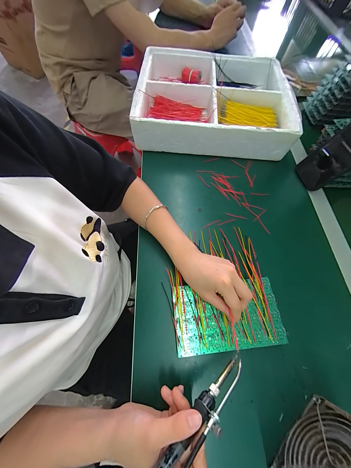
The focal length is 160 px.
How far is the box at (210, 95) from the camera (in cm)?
44.9
